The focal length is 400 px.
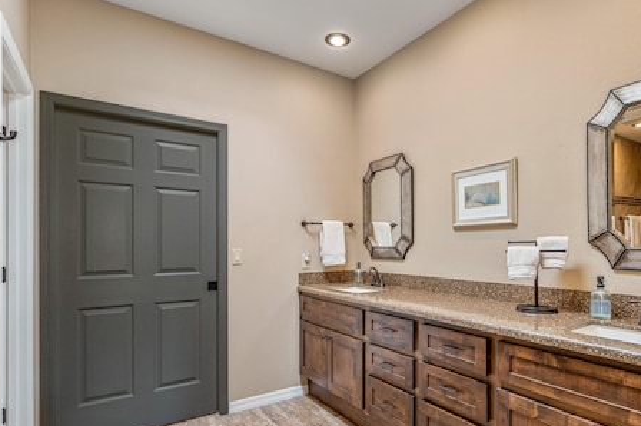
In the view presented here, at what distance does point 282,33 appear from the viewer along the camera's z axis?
3032 millimetres

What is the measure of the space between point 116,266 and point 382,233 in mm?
1893

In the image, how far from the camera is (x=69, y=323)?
8.43 feet

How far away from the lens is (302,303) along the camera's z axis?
10.6 ft

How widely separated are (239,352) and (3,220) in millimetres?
1607

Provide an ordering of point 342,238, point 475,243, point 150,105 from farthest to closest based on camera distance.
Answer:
point 342,238 → point 150,105 → point 475,243

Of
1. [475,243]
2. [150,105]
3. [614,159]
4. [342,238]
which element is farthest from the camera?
[342,238]

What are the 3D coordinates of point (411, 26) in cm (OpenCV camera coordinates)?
(66, -132, 282)

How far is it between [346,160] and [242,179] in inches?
39.4

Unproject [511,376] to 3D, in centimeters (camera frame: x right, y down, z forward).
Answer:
(78, 67, 150)

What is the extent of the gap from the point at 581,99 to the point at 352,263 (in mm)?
2186

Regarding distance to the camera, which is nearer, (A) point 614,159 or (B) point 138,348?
(A) point 614,159

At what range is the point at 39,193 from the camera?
251cm

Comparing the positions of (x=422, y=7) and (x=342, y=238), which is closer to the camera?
(x=422, y=7)

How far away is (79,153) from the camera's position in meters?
2.67

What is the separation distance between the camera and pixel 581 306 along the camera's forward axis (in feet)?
5.89

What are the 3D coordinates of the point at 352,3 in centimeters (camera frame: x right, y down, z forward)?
(23, -134, 262)

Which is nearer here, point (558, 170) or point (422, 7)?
point (558, 170)

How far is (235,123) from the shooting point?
10.3 feet

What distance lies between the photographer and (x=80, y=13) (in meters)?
2.72

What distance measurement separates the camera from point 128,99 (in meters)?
2.81

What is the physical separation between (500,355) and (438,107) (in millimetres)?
1802

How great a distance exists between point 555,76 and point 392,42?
1376 millimetres
